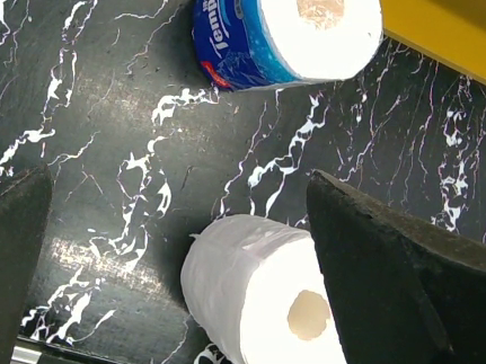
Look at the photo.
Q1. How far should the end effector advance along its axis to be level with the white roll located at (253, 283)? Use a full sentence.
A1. Ignoring sideways offset, the white roll located at (253, 283) is ahead of the fingertips along the gripper's axis by 2.2 cm.

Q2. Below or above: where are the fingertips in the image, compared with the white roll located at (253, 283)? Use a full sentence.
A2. The fingertips appear above the white roll located at (253, 283) in the image.

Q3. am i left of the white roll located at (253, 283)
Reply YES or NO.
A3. YES

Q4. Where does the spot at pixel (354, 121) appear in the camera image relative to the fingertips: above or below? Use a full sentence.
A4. The spot at pixel (354, 121) appears above the fingertips in the camera image.

